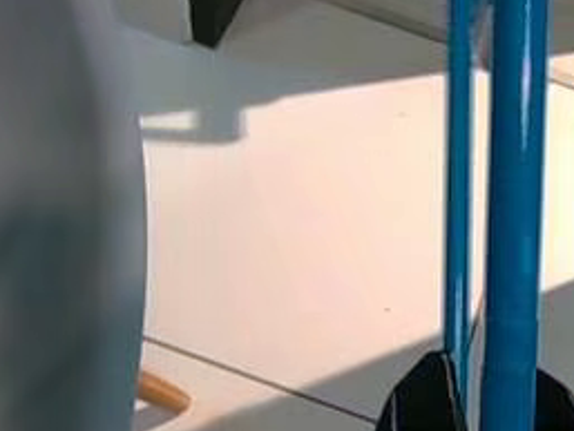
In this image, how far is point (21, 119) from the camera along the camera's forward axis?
364 mm

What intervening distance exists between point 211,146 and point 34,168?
619mm

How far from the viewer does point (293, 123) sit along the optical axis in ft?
3.325

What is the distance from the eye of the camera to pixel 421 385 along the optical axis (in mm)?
92

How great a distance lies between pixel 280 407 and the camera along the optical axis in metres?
0.850

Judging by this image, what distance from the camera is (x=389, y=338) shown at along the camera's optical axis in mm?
893

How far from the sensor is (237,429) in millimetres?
837

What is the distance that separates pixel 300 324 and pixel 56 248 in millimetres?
529

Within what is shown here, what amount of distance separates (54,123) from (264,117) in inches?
25.71

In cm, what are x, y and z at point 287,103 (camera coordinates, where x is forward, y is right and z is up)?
(102.8, 0.3, 12.5)

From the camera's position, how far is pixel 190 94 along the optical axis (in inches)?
40.32

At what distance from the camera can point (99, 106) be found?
379 mm

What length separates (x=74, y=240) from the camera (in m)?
0.382

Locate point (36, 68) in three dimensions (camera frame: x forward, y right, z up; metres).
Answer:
(0.362, -0.094, 0.056)

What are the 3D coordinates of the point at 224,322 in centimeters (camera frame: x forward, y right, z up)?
(88.7, -5.8, -10.4)
